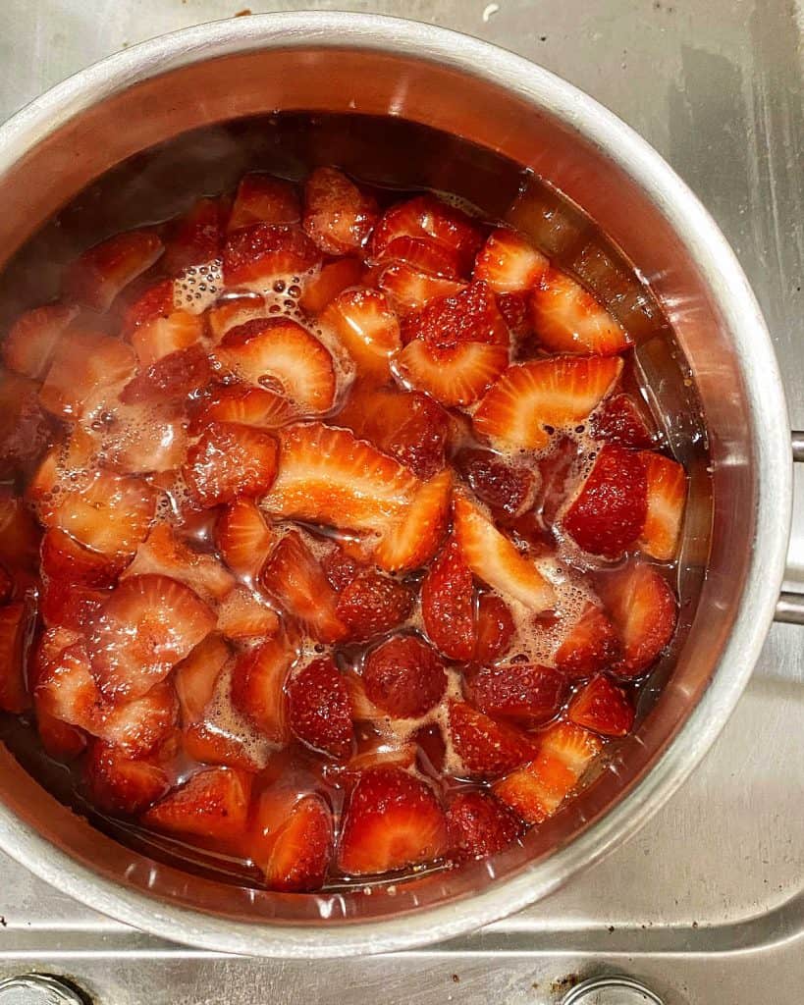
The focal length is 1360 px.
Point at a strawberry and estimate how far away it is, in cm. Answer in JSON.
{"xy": [543, 399], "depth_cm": 30.9}
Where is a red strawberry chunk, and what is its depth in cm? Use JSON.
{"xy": [390, 824], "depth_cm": 29.7}
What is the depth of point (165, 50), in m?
0.276
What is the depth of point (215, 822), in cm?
29.7
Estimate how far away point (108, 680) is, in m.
0.294
